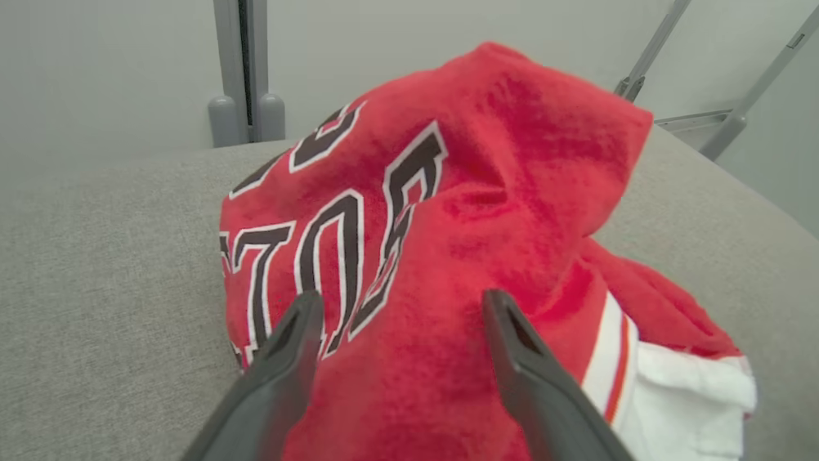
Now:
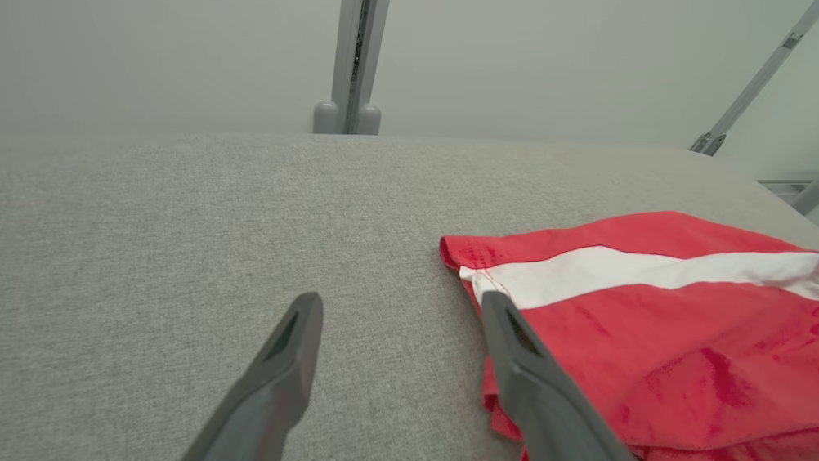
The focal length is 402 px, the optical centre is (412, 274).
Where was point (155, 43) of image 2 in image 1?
[2, 62]
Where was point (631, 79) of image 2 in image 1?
[544, 32]
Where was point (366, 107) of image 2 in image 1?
[265, 97]
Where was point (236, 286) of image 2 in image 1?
[76, 380]
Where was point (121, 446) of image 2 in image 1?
out of view
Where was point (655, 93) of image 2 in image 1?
[570, 43]
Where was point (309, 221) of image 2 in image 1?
[165, 278]
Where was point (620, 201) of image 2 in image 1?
hidden
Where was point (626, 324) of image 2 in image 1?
hidden
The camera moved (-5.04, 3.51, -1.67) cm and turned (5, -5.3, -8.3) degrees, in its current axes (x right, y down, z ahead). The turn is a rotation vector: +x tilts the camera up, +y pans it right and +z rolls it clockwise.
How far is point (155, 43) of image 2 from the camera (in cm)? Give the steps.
Same point in image 1: (2, 62)
Lens distortion: too large to triangulate
Depth ≈ 48.3 cm
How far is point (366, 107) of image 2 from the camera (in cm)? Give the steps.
Same point in image 1: (265, 97)
Lens distortion: small
Without the rotation = (265, 97) rotated by (-5, 5.3, 8.3) degrees = (333, 126)
Shift in x = 333 − 366 = -33 px
Pixels from centre = 333 − 412 = -79 px
Depth = (focal length × move right − pixels from centre × move ahead) ÷ shift = (402 × (-5.04) − (-79) × (-1.67)) ÷ (-33) = (-2026.08 − 131.93) ÷ (-33) = -2158.01 ÷ (-33) = 65.4 cm
